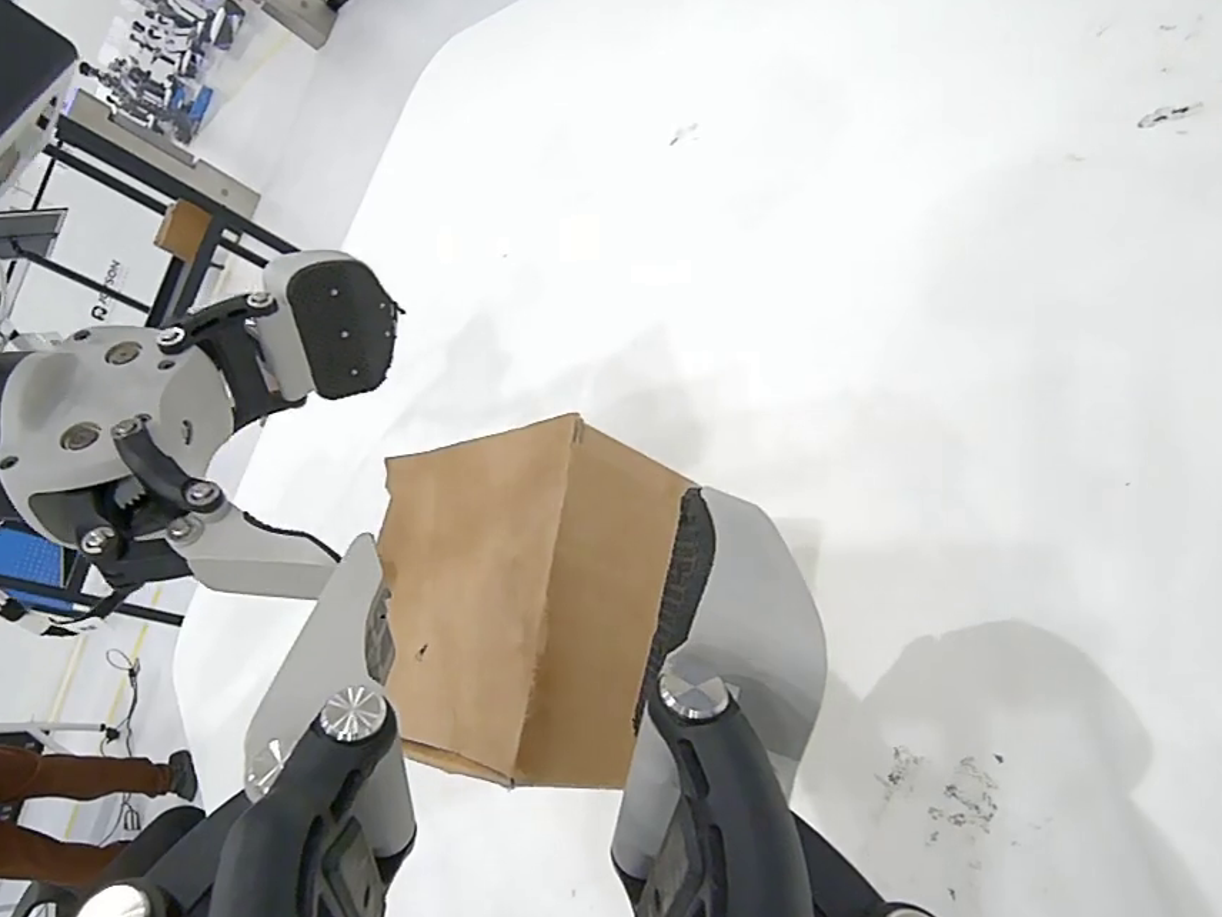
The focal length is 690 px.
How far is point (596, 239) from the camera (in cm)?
30.7
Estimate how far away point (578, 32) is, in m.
0.377
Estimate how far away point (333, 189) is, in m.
2.638
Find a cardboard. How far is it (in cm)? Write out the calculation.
Position in the image: (523, 549)
Edges: (472, 775), (551, 420)
Apparent span = √((551 - 472)² + (775 - 420)²) = 364 px
Physical span ≈ 7.5 cm
Depth = focal length · physical span / apparent span = 690 · 7.5 / 364 = 14.2 cm
